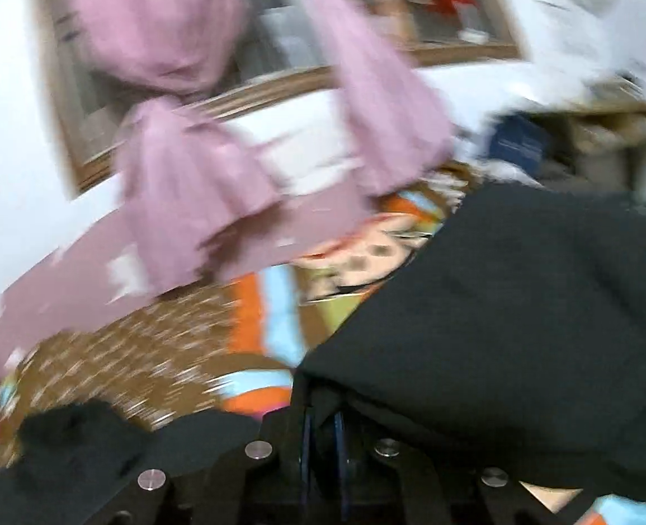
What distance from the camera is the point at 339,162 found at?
106.6cm

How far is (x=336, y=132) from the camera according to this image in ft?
3.407

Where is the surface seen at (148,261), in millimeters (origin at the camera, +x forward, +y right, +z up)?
(961, -533, 13)

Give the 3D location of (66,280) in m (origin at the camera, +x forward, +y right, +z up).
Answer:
(0.956, -0.892, -0.039)

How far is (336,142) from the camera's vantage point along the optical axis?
41.20 inches

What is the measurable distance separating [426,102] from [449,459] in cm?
112.2

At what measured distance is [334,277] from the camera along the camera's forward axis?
0.754 metres

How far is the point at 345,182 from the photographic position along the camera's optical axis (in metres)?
1.087

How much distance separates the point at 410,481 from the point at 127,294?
118.0 cm

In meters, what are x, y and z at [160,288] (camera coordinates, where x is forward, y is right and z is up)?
(0.981, -0.503, -0.073)

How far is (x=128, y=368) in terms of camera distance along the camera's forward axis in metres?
0.511

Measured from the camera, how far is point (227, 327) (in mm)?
655

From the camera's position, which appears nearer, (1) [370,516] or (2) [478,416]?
(1) [370,516]

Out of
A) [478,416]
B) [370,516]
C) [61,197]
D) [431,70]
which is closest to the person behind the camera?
[370,516]

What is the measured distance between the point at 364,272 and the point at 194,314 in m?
0.374

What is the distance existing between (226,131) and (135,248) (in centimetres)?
45.1

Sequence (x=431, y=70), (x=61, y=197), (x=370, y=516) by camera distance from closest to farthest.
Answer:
(x=370, y=516), (x=61, y=197), (x=431, y=70)

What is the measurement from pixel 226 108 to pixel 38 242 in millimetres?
792

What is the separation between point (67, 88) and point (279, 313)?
3.481 ft

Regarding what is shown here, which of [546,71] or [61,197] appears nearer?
[61,197]

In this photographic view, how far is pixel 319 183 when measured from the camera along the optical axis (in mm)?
1070

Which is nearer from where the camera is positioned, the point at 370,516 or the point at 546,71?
the point at 370,516

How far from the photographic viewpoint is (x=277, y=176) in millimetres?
1035
